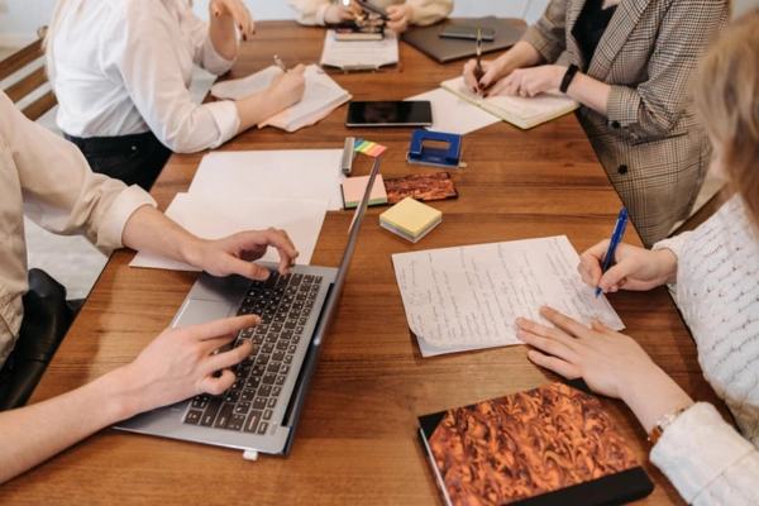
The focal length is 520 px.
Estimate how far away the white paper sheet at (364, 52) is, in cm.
144.9
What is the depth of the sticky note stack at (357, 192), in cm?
94.9
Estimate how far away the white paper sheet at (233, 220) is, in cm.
92.1
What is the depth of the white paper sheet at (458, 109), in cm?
117.0
